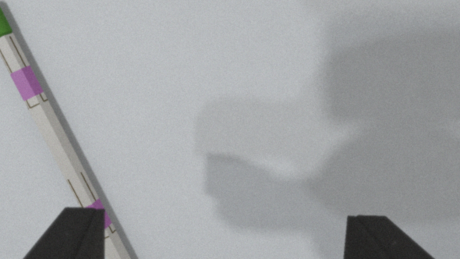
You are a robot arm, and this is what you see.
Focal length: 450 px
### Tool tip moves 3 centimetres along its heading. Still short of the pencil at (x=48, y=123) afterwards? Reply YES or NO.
YES

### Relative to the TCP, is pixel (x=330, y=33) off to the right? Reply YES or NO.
YES

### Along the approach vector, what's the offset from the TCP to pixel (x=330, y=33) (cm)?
It's 7.4 centimetres.

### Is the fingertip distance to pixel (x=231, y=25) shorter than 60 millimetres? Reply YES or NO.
NO

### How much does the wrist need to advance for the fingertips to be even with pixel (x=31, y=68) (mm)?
Around 74 millimetres forward.

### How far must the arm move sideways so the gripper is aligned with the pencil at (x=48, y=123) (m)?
About 0.057 metres to the left.

